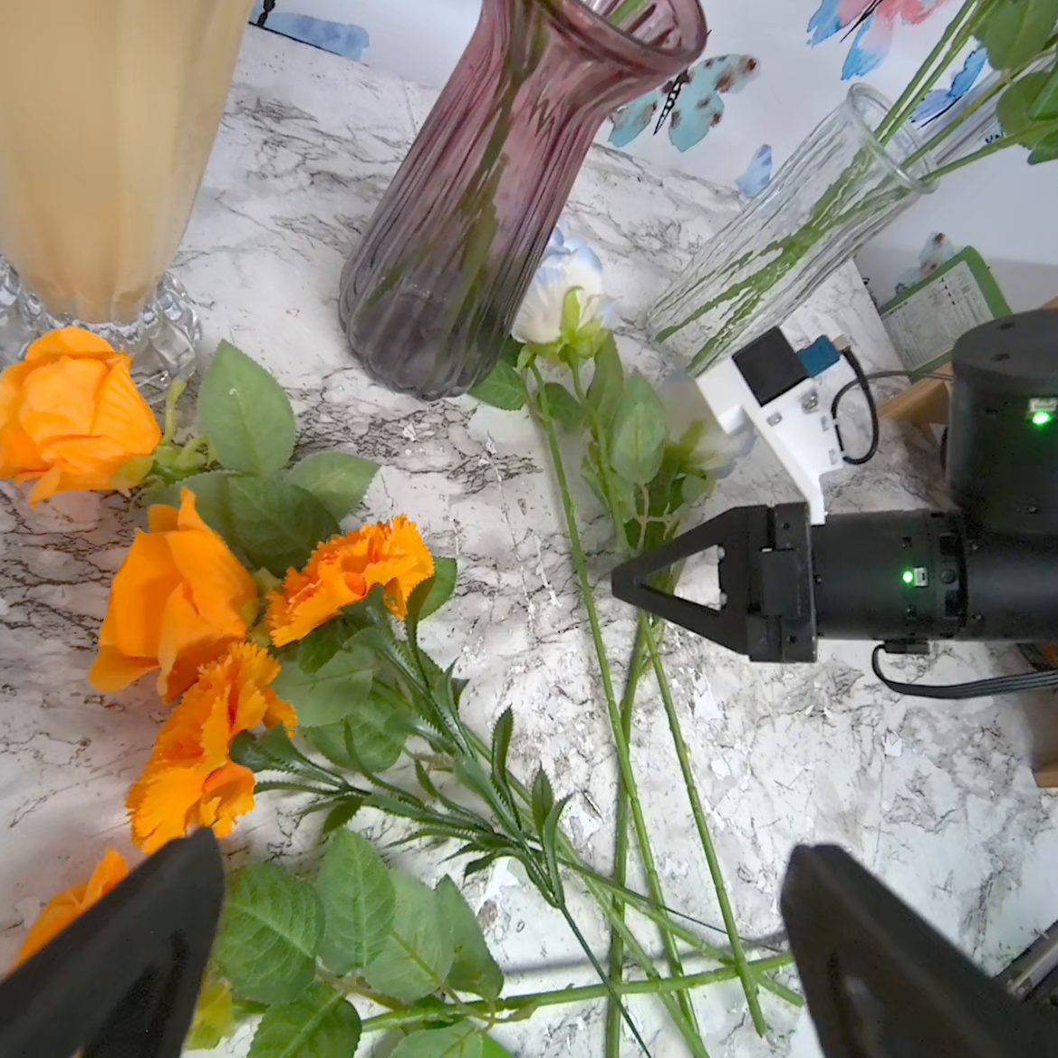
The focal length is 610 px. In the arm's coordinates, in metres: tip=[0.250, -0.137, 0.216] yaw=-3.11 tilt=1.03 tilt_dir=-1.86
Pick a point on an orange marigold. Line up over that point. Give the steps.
Orange marigold: at (379, 553)
Going straight down, the gripper lands at: (288, 869)
Error right in the picture ≈ 0.008 m
Error up in the picture ≈ 0.102 m
Picture right, in the arm's axes = (cos(yaw), sin(yaw)) = (cos(-3.11), sin(-3.11)) = (-1.000, -0.032)
Picture up, in the arm's axes = (-sin(yaw), cos(yaw)) = (0.032, -1.000)
Move = error right × picture right + error up × picture up = 0.008 × (-1.000, -0.032) + 0.102 × (0.032, -1.000) = (-0.005, -0.102) m
Goal = tip + move = (0.250, -0.137) + (-0.005, -0.102) = (0.245, -0.239) m
Length of the move = √((-0.005)² + (-0.102)²) = 0.102 m
Already lined up (within 0.02 m)? 0.102 ≥ 0.02, so no
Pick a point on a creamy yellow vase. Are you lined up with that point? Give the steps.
Creamy yellow vase: at (65, 74)
Going straight down, the gripper lands at: (288, 869)
Error right in the picture ≈ -0.109 m
Error up in the picture ≈ 0.174 m
Picture right, in the arm's axes = (cos(yaw), sin(yaw)) = (cos(-3.11), sin(-3.11)) = (-1.000, -0.032)
Picture up, in the arm's axes = (-sin(yaw), cos(yaw)) = (0.032, -1.000)
Move = error right × picture right + error up × picture up = -0.109 × (-1.000, -0.032) + 0.174 × (0.032, -1.000) = (0.115, -0.171) m
Goal = tip + move = (0.250, -0.137) + (0.115, -0.171) = (0.365, -0.308) m
Length of the move = √(0.115² + (-0.171)²) = 0.206 m
Lined up (within 0.02 m)? 0.206 ≥ 0.02, so no
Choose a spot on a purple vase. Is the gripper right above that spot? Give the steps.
Purple vase: at (447, 259)
Going straight down, the gripper lands at: (288, 869)
Error right in the picture ≈ 0.024 m
Error up in the picture ≈ 0.245 m
Picture right, in the arm's axes = (cos(yaw), sin(yaw)) = (cos(-3.11), sin(-3.11)) = (-1.000, -0.032)
Picture up, in the arm's axes = (-sin(yaw), cos(yaw)) = (0.032, -1.000)
Move = error right × picture right + error up × picture up = 0.024 × (-1.000, -0.032) + 0.245 × (0.032, -1.000) = (-0.016, -0.246) m
Goal = tip + move = (0.250, -0.137) + (-0.016, -0.246) = (0.234, -0.383) m
Length of the move = √((-0.016)² + (-0.246)²) = 0.247 m
Lined up (within 0.02 m)? 0.247 ≥ 0.02, so no
